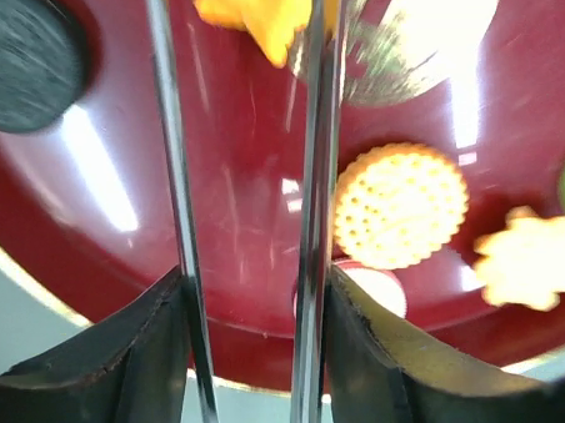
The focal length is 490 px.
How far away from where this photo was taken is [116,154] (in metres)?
0.171

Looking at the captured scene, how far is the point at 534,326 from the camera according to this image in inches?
8.02

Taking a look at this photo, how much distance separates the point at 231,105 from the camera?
0.166 metres

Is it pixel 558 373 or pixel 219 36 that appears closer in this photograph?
pixel 219 36

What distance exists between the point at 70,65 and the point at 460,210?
0.455 feet

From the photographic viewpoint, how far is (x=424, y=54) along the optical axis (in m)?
0.163

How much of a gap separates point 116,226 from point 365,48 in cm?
11.0

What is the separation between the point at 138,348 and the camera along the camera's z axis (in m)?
0.084

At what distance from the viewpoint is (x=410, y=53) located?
16.3cm

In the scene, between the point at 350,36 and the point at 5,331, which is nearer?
the point at 350,36

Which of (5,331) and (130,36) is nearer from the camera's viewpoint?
(130,36)

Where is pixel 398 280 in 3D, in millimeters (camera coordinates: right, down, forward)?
(46, 28, 200)

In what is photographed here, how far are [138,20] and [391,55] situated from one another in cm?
8.3

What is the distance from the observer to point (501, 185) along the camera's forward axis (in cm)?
18.7

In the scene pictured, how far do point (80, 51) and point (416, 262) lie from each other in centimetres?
14.5

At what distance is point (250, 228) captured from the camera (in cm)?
18.8

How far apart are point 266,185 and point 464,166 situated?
0.238 feet

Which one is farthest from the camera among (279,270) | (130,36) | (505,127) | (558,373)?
(558,373)

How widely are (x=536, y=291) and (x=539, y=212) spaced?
3.0cm

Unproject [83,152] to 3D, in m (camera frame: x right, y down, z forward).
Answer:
(-0.071, -0.021, 0.169)

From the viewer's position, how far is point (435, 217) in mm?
178

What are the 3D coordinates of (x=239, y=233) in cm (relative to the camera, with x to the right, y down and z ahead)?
(-1.7, 0.9, 18.9)

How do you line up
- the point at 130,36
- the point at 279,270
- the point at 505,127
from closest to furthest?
the point at 130,36 → the point at 505,127 → the point at 279,270
